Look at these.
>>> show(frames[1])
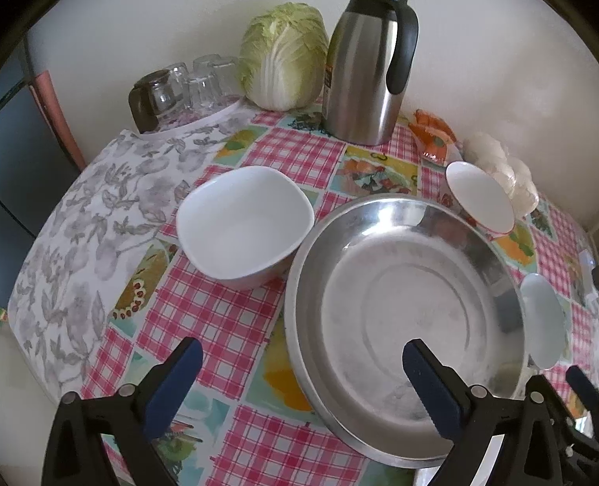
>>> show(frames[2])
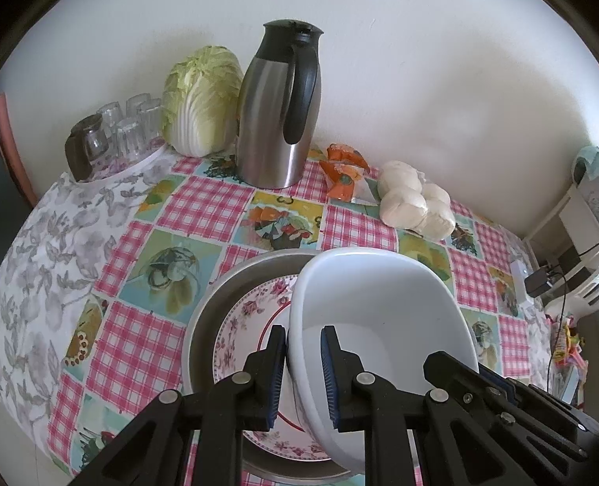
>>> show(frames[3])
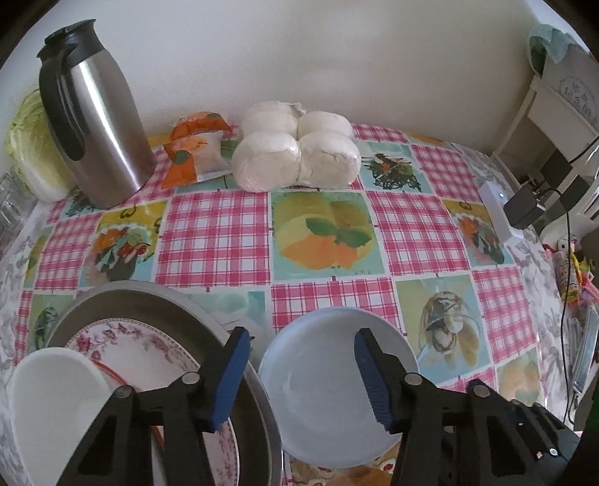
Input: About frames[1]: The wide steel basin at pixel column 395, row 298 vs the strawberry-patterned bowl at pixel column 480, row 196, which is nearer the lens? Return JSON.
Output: {"estimate": "wide steel basin"}
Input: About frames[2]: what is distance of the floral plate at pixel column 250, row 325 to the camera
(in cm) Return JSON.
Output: {"estimate_cm": 22.0}
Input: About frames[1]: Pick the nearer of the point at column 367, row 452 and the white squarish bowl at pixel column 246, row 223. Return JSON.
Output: {"estimate": "point at column 367, row 452"}
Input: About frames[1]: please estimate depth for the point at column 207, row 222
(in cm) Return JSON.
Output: {"estimate_cm": 22.8}
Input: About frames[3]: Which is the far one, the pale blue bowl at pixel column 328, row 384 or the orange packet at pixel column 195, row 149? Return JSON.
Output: {"estimate": "orange packet"}
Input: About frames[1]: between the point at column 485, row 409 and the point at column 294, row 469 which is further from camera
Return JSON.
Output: {"estimate": "point at column 294, row 469"}
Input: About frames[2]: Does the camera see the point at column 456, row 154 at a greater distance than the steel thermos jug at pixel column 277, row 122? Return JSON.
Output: {"estimate": true}
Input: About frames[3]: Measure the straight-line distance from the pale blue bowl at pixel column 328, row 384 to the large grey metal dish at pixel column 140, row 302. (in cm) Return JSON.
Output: {"estimate_cm": 15.8}
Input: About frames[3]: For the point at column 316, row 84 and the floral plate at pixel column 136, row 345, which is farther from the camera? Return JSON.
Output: {"estimate": "point at column 316, row 84"}
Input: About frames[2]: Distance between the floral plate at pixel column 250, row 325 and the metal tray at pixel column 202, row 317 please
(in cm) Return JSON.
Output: {"estimate_cm": 4.8}
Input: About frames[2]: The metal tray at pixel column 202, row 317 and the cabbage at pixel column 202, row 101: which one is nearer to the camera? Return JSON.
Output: {"estimate": "metal tray"}
